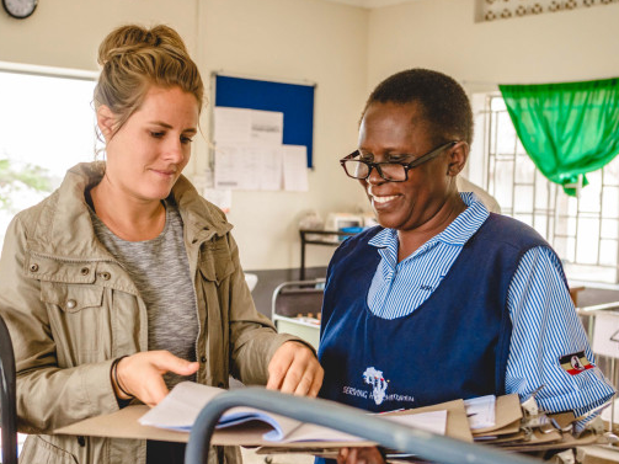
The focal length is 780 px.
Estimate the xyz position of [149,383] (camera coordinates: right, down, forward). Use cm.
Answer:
(-22, 21, 106)

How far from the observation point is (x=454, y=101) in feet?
4.38

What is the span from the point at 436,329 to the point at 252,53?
15.5 feet

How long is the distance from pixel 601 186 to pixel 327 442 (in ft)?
16.4

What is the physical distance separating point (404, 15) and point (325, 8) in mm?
624

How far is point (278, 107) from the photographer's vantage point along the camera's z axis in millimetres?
5837

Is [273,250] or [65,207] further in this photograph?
[273,250]

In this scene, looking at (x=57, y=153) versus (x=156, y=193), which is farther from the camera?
(x=57, y=153)

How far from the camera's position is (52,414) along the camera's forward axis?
1140mm

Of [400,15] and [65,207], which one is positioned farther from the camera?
[400,15]

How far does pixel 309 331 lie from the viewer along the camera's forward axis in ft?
12.7

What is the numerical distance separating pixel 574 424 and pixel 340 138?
525 cm

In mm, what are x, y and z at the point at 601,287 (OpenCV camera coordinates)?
(1946, 374, 5359)

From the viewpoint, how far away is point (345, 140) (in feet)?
20.8

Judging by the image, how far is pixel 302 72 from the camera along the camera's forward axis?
5997mm

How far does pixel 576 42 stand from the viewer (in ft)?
17.4

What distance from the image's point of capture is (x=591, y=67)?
5262 millimetres

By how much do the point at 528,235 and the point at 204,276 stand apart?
0.55 m

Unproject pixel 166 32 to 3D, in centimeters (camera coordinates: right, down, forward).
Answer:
(-25, -35, 136)

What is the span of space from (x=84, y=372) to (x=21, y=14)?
12.7 ft

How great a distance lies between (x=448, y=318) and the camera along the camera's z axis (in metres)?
1.21

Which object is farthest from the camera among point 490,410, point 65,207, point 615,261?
point 615,261

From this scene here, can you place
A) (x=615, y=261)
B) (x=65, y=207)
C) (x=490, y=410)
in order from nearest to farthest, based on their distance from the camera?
(x=490, y=410) < (x=65, y=207) < (x=615, y=261)
